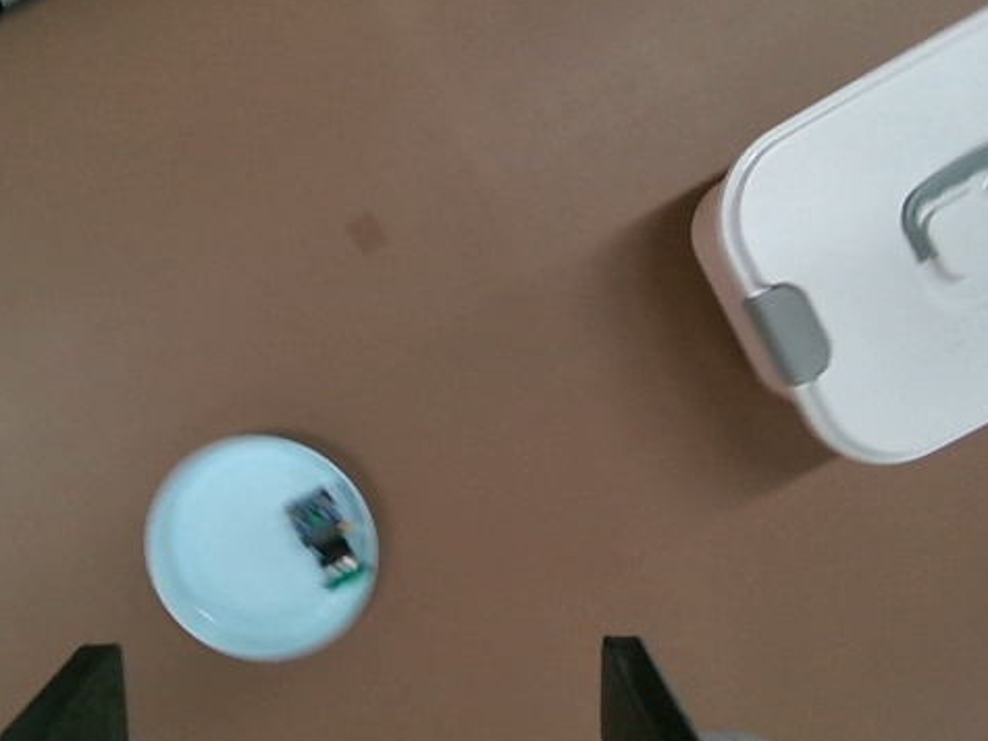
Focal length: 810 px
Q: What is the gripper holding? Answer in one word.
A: Nothing
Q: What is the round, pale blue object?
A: It is a small, shallow plate or dish.
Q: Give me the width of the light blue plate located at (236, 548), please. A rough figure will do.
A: 19 cm
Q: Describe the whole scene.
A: The camera looks down on a plain brown surface, with two dark gripper fingers showing at the bottom edge. A small light blue plate at the lower left has a small electronic circuit board on it. At the right, partly out of view, is a container with a white lid, a grey latch and a grey handle.
